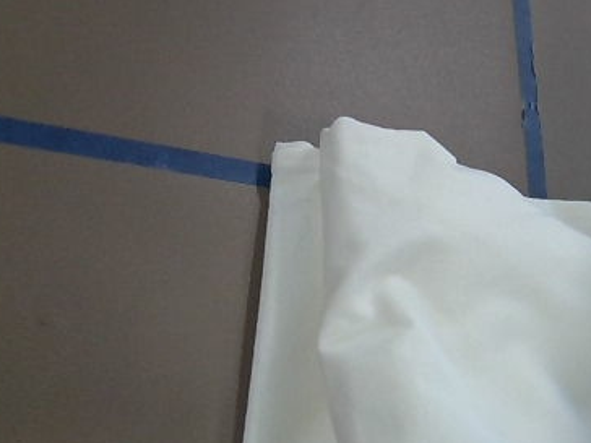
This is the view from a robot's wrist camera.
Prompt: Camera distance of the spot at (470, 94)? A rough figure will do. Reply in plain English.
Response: Around 0.35 m.

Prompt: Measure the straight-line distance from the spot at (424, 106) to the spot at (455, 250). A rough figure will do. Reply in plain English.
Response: ~0.08 m

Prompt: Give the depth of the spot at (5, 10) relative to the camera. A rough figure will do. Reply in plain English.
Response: Close to 0.29 m.

